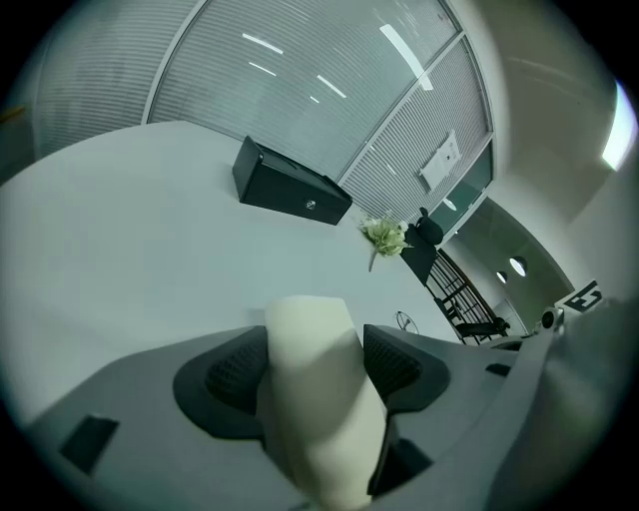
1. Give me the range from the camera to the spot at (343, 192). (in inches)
About 14.6 in
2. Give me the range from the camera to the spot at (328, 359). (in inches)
About 3.1 in
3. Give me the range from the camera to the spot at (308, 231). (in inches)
About 10.9 in
